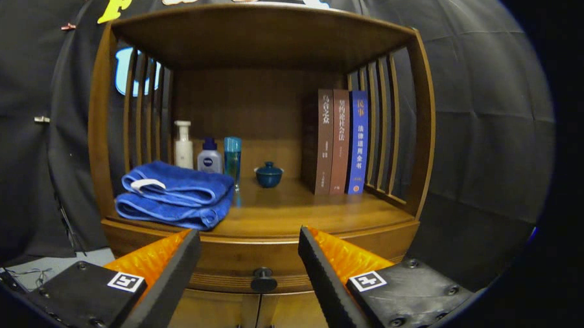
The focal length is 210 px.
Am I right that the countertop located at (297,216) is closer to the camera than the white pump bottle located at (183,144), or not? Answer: yes
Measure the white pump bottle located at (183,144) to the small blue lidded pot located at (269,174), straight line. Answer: 8.4 inches
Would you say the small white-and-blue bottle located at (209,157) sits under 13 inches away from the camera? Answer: no
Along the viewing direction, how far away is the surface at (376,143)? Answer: 19.1 inches
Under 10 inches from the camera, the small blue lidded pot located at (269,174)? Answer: no
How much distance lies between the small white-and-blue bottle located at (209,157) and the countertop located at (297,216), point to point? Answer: 10.2 inches
